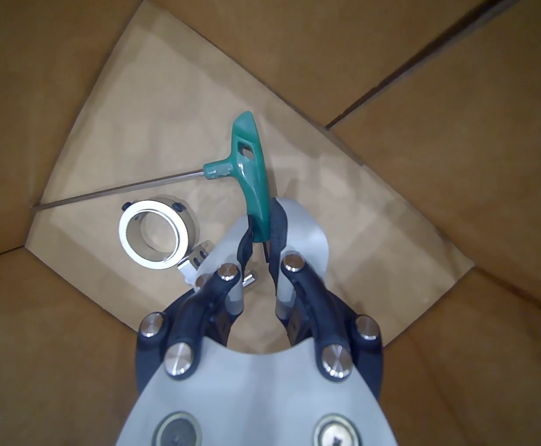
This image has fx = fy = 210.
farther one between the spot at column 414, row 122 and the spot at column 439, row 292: The spot at column 439, row 292.
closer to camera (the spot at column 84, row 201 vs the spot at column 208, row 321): The spot at column 208, row 321.
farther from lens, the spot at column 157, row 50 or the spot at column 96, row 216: The spot at column 96, row 216.
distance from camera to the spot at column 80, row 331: 0.14m.
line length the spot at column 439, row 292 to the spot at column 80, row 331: 0.27m.
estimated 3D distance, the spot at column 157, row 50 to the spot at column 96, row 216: 0.12m.
